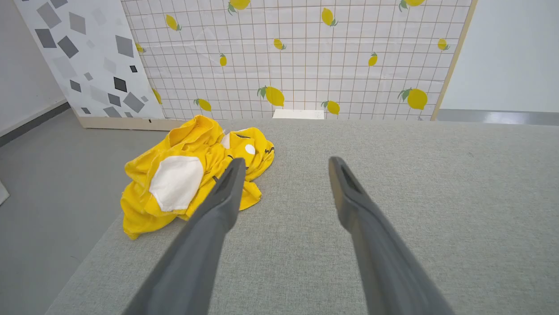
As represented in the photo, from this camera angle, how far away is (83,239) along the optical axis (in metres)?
0.671

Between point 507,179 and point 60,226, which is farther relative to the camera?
point 60,226

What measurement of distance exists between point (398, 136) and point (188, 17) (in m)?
0.850

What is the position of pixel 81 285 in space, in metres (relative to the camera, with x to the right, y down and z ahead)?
(-0.214, 0.139, 0.226)

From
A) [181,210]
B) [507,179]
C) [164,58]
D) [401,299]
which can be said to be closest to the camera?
[401,299]

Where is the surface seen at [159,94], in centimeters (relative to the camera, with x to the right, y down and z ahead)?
(-57.5, -30.1, 101.6)

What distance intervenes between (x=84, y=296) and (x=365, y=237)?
0.295m

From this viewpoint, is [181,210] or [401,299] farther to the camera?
[181,210]

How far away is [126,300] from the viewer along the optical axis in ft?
0.679

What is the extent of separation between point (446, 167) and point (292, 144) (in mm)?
232

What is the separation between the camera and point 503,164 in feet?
1.008

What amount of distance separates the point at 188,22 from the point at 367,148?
0.834m

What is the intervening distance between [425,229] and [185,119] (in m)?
1.090

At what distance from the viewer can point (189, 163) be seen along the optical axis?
24.7 centimetres

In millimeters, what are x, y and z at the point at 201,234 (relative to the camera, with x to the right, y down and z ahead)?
(-25, 24, 69)

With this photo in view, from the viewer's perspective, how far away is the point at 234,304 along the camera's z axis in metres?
0.196

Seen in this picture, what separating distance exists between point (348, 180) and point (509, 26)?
1.274 m

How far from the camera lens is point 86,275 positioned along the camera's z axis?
23.5 centimetres

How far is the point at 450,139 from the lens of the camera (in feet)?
1.212

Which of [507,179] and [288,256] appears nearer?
[288,256]

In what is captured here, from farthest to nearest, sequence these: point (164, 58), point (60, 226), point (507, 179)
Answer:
1. point (164, 58)
2. point (60, 226)
3. point (507, 179)

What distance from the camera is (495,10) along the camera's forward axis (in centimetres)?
78.5

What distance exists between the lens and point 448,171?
0.303 m
